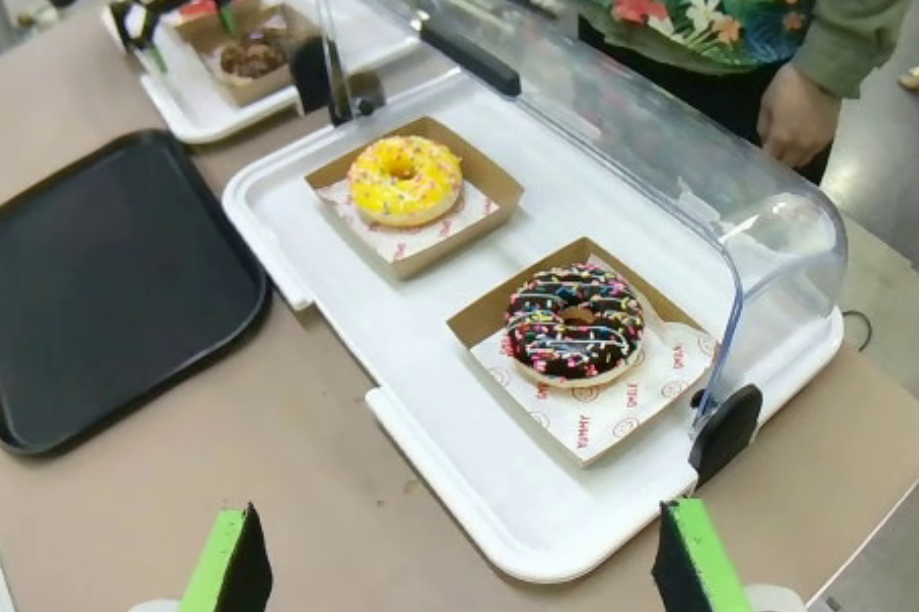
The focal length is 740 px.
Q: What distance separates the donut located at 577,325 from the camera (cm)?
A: The camera is 47.8cm from the donut located at 577,325.
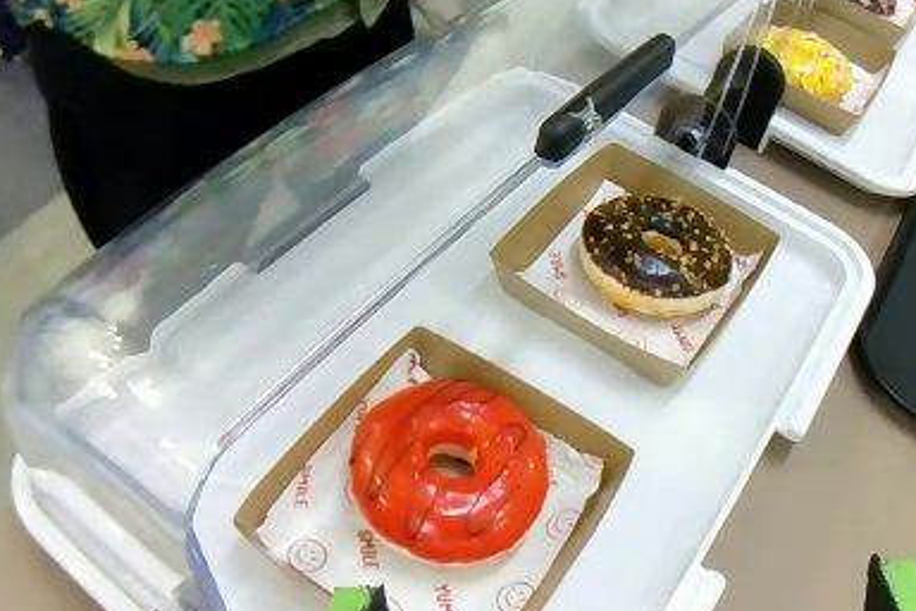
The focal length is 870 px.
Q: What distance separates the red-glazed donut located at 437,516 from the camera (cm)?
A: The camera is 37.3cm from the red-glazed donut located at 437,516.
